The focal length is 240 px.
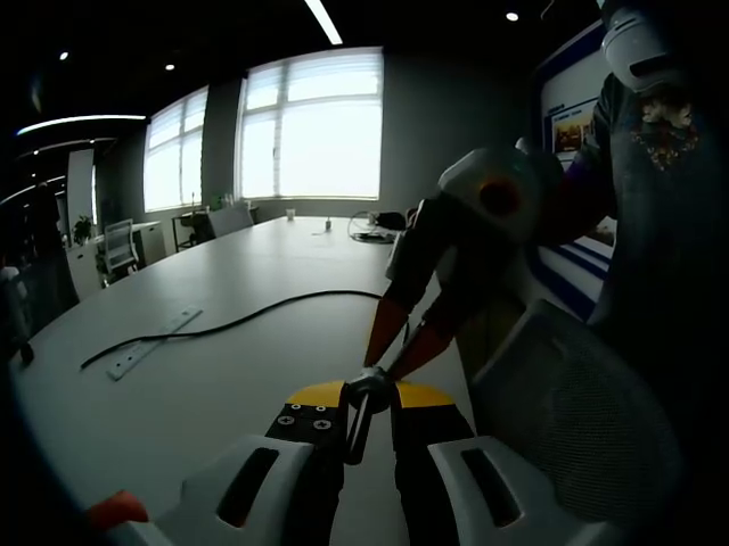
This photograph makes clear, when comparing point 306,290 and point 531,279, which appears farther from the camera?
point 531,279

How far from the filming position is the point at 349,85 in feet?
6.47

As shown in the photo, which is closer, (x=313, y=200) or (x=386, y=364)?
(x=386, y=364)

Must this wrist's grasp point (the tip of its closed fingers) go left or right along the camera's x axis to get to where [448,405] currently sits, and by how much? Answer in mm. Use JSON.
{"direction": "right", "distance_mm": 27}

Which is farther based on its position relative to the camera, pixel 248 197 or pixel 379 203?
pixel 248 197

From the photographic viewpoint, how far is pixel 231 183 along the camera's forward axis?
8.336 ft

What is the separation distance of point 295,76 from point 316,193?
1.53 meters

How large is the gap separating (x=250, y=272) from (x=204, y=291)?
18.4 centimetres

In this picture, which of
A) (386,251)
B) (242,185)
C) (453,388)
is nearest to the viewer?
(453,388)

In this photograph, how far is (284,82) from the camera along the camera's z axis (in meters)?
2.04

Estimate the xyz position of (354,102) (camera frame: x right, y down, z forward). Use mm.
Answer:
(-144, -1803, 2039)

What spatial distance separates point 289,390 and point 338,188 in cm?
238.3

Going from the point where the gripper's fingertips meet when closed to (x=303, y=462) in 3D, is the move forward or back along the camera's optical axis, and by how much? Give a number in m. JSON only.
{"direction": "back", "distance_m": 0.067}

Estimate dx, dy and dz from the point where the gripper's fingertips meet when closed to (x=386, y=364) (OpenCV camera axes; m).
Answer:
(0.026, 0.085, 0.257)

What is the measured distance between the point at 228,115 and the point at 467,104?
9.283 feet

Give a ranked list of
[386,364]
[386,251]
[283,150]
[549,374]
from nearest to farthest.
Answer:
[549,374], [386,364], [386,251], [283,150]

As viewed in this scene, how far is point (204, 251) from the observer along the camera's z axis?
3.188 feet

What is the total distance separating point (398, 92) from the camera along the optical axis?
1850 mm

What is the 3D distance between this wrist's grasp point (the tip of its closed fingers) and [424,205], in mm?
133

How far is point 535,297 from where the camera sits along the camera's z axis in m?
1.79

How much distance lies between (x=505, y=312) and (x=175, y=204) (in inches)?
189.24

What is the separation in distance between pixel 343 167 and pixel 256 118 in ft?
4.47

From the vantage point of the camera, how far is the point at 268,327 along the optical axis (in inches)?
17.94

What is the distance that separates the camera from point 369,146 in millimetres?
2188

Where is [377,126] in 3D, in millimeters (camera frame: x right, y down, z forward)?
(90, -1506, 2099)

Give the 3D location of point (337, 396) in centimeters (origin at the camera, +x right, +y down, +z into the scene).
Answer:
(-1.4, 5.4, 9.8)

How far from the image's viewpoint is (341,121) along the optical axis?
7.011 feet
